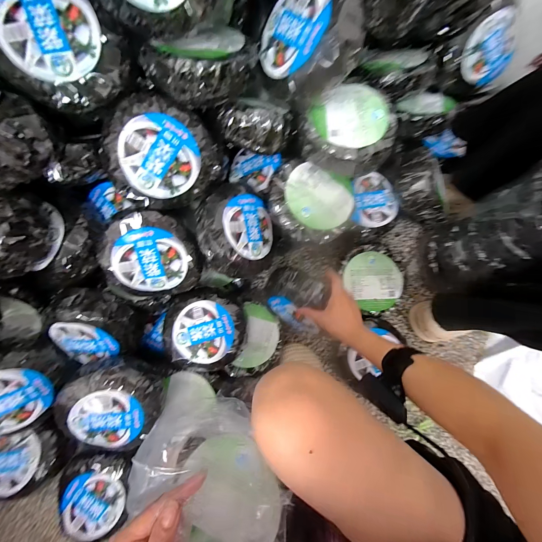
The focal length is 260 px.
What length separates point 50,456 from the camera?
600mm

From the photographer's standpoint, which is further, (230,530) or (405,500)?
(230,530)

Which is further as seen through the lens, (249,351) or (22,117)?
(249,351)

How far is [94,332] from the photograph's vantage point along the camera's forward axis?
51.1 cm

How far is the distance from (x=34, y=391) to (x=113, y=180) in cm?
43.8

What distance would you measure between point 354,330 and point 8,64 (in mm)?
660

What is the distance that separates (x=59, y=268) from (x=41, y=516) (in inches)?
25.39

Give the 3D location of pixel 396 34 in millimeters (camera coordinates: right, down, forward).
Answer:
(237, -448, 487)

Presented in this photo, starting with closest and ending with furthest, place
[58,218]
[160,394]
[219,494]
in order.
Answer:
1. [219,494]
2. [58,218]
3. [160,394]

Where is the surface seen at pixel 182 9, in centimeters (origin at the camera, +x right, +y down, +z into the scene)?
(-12.0, -35.4, 34.8)

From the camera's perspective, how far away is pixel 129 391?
0.514 metres

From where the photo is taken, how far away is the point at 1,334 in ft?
1.577

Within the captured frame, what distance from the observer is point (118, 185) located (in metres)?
0.467

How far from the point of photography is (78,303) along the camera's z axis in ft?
1.634

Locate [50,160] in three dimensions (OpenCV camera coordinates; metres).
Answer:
(-0.360, -0.180, 0.421)

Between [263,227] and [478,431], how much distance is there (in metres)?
0.451

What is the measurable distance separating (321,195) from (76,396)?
0.629 metres

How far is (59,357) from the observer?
1.760 ft

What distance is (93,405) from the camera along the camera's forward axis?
0.501 m

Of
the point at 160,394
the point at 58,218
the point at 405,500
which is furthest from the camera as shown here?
the point at 160,394

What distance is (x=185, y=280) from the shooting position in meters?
0.522

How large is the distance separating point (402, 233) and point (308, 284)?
43.4 centimetres

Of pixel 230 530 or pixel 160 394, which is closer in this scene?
pixel 230 530
